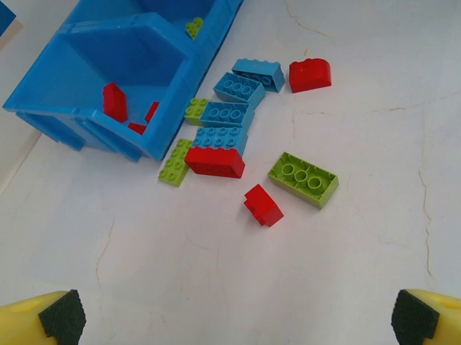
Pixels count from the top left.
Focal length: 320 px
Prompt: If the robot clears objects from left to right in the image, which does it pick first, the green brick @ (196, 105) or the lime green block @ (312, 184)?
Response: The green brick.

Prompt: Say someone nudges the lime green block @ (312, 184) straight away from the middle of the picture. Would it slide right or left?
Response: Right.

